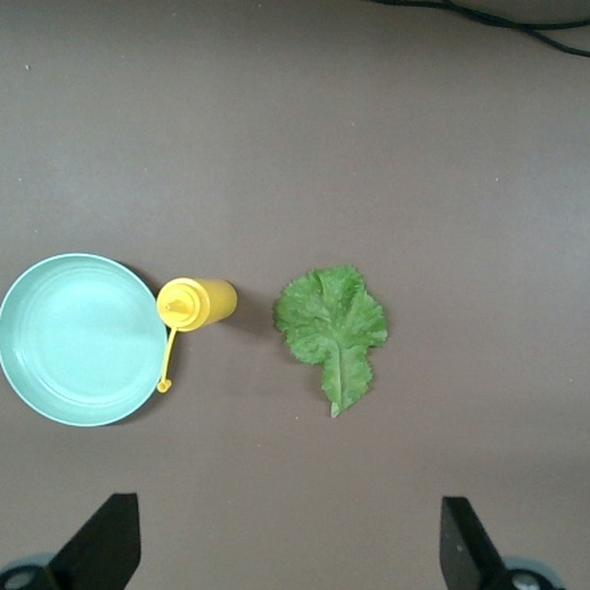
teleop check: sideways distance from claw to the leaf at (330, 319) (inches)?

0.6 in to the right.

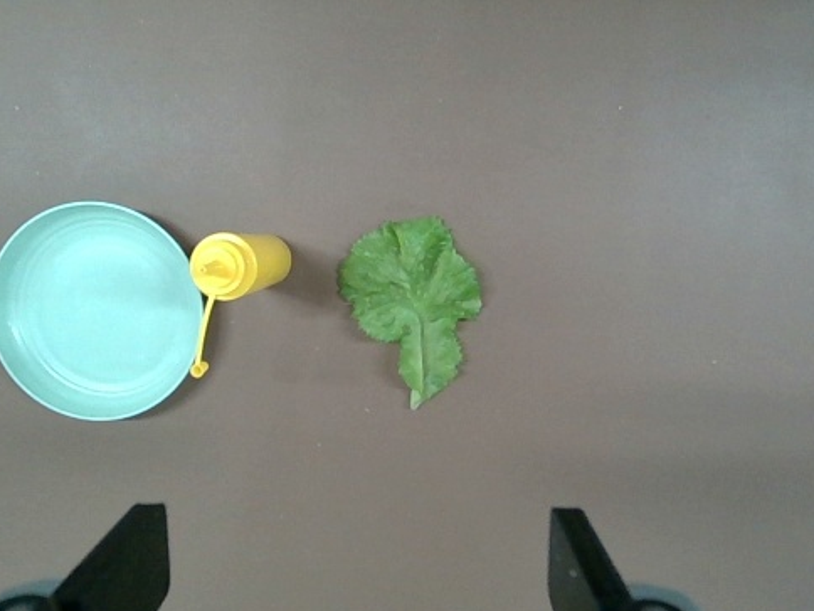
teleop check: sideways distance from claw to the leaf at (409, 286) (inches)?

0.6 in to the right.

